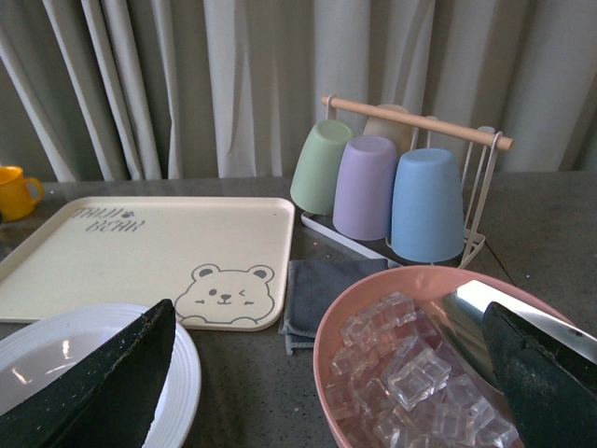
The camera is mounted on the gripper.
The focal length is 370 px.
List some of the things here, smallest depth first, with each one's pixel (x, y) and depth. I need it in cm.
1. clear ice cube: [450, 423], 25.1 cm
2. clear ice cube: [340, 396], 26.8 cm
3. clear ice cube: [460, 390], 26.8 cm
4. clear ice cube: [372, 398], 27.3 cm
5. clear ice cube: [350, 360], 28.9 cm
6. clear ice cube: [356, 330], 30.2 cm
7. clear ice cube: [375, 313], 31.5 cm
8. clear ice cube: [400, 310], 31.8 cm
9. metal scoop: [457, 316], 31.9 cm
10. pink bowl: [423, 284], 32.9 cm
11. white plate: [36, 355], 34.3 cm
12. blue cup: [428, 222], 37.7 cm
13. purple cup: [368, 163], 39.4 cm
14. gray cloth: [312, 286], 43.0 cm
15. green cup: [312, 189], 47.6 cm
16. cream bear tray: [222, 262], 48.4 cm
17. beige cup: [400, 134], 48.5 cm
18. yellow mug: [20, 194], 58.5 cm

